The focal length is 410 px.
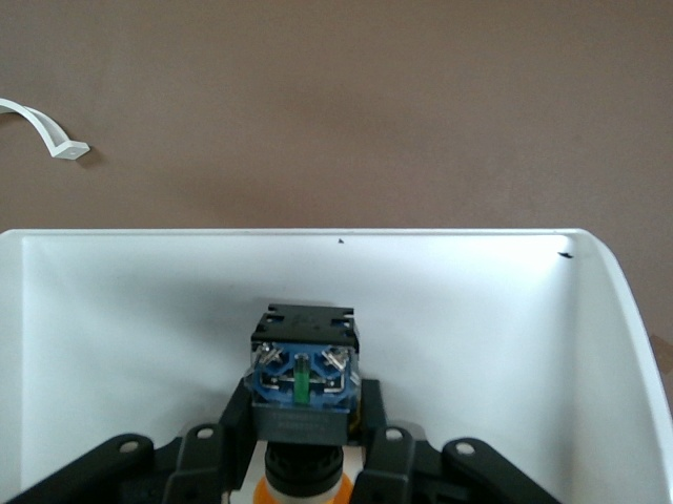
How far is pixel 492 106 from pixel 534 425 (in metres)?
0.29

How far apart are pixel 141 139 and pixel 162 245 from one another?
0.920 feet

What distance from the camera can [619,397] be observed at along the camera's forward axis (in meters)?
0.15

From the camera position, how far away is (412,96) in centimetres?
37.1

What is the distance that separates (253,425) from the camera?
0.14 m

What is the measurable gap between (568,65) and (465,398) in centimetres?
32.6

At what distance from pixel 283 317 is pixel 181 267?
0.07 meters

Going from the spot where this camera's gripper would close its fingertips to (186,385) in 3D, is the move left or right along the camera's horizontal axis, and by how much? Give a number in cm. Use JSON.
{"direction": "left", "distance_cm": 6.0}

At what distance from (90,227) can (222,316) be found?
1.050ft

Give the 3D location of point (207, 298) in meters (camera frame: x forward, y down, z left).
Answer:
(0.182, 0.020, 0.059)

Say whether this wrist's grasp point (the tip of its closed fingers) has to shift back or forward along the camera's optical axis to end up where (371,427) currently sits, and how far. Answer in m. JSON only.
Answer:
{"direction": "back", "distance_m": 0.042}

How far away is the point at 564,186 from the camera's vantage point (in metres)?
0.36

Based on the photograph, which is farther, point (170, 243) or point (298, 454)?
point (170, 243)

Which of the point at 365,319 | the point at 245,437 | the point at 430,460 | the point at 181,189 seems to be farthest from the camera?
the point at 181,189

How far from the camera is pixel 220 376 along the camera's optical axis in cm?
18.3

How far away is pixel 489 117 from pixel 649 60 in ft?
0.45

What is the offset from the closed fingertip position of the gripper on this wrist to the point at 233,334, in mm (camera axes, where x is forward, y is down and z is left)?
(17, -24, 36)

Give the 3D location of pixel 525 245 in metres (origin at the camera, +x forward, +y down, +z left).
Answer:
(0.162, -0.003, -0.074)

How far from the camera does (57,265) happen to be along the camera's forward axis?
194 mm

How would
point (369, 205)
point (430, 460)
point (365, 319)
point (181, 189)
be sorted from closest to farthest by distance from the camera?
point (430, 460) < point (365, 319) < point (369, 205) < point (181, 189)

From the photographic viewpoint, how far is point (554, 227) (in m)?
0.36

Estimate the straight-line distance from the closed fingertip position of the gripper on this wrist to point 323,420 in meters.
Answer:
0.04

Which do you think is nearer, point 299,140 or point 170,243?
point 170,243

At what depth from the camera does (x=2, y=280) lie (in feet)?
0.62

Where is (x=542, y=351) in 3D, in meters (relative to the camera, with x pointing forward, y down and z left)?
(0.164, 0.040, -0.082)

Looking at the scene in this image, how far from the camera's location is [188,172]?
403 mm

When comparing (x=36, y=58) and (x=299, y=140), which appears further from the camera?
(x=36, y=58)
